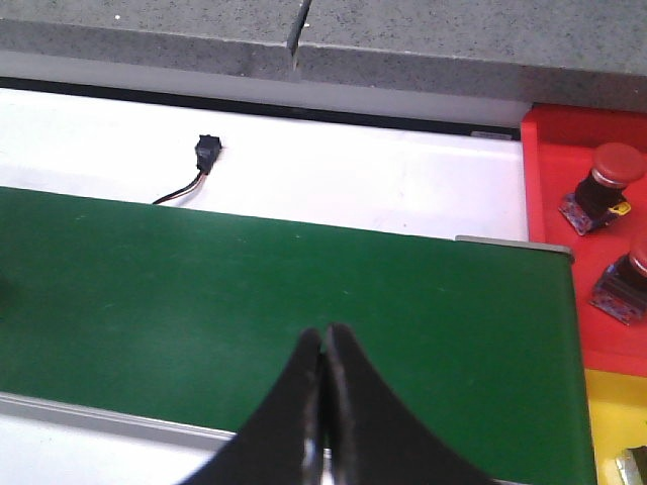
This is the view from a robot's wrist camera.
- Is the direct distance between the red tray located at 560,135 and the gripper's fingertips over 20 inches? Return a boolean.
- False
- what sideways direction should the yellow tray located at 617,394 move in to be centred in the image horizontally?
- Left.
- quick one: in the image, would the red tray located at 560,135 go down or up to get to the yellow tray located at 617,394?
- Down.
